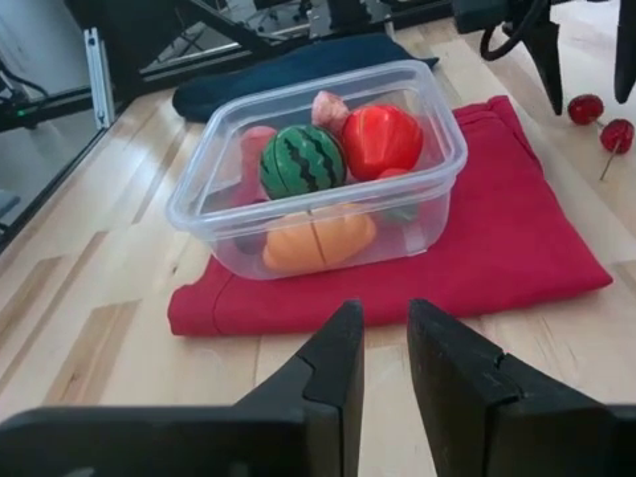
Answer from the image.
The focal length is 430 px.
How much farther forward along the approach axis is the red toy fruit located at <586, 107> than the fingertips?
25.2 centimetres
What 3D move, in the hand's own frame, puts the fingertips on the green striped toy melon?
3.7 centimetres to the left, then 0.2 centimetres up, then 18.6 centimetres forward
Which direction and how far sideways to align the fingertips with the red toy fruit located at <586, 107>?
17.9 centimetres to the right
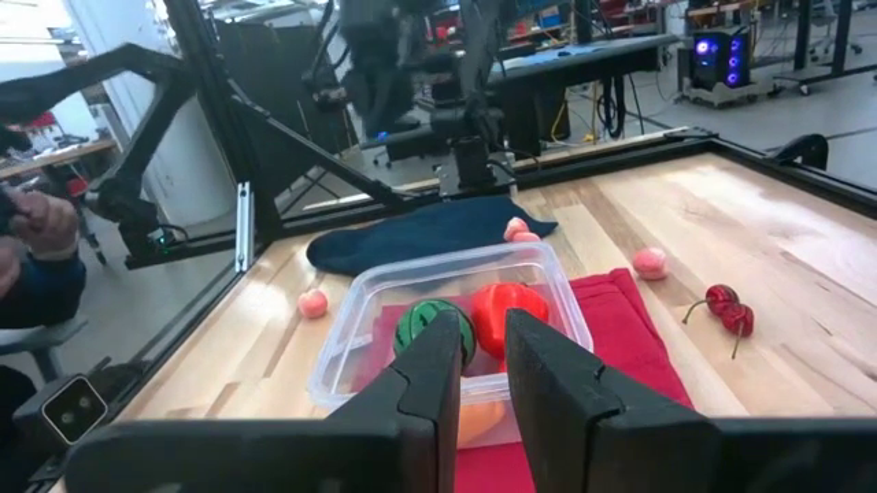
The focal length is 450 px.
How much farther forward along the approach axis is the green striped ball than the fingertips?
19.0 centimetres
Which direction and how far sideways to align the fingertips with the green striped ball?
3.2 centimetres to the left
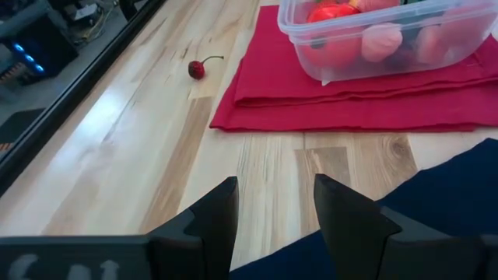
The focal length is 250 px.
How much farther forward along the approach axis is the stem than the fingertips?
27.2 centimetres
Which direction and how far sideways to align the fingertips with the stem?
6.4 centimetres to the left
